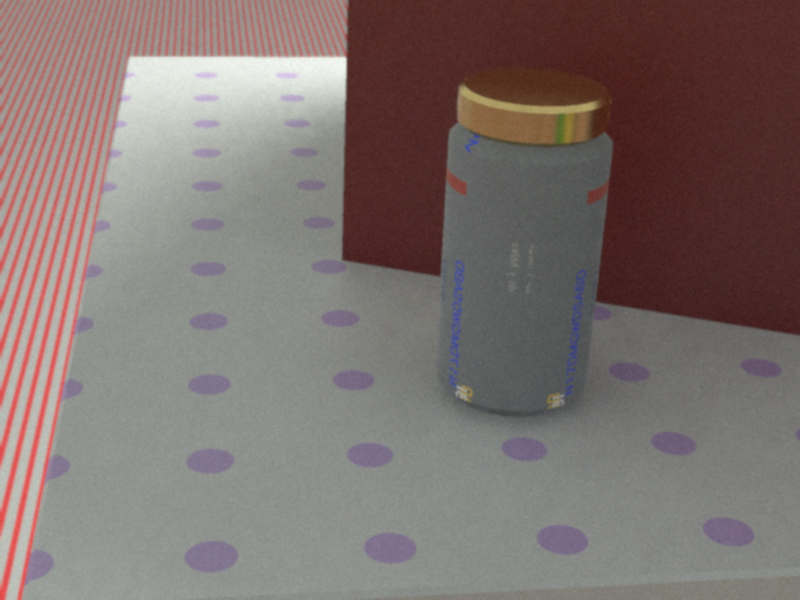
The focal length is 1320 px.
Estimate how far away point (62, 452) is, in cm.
48.2
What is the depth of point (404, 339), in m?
0.577
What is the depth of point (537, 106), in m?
0.465
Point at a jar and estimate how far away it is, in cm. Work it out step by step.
Pixel: (522, 239)
Endpoints: (500, 414), (538, 68)
Size in pixels = √((538 - 500)² + (414 - 68)²) = 348 px
True size ≈ 13.4 cm
Depth = focal length · true size / size in pixels = 1320 · 13.4 / 348 = 50.8 cm
